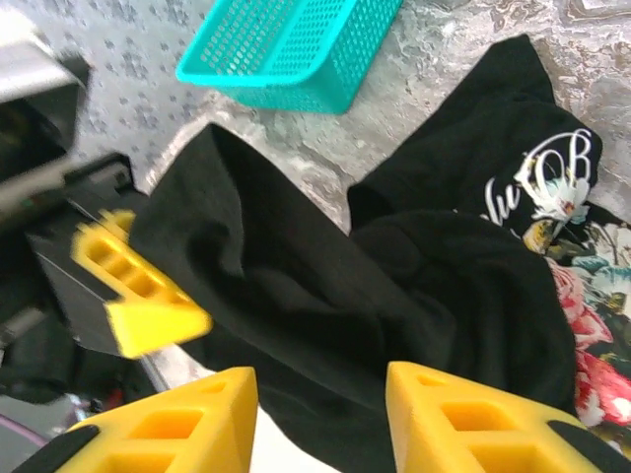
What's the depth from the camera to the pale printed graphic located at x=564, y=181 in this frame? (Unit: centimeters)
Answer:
26.8 cm
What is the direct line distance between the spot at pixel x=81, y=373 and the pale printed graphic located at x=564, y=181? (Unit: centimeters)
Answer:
51.9 cm
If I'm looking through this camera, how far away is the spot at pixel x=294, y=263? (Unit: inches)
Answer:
6.4 in
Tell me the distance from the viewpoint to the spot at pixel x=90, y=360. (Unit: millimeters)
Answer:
447 mm
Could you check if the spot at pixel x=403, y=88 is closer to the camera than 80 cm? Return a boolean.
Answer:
true
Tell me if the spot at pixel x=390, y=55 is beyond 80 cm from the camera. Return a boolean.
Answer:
false
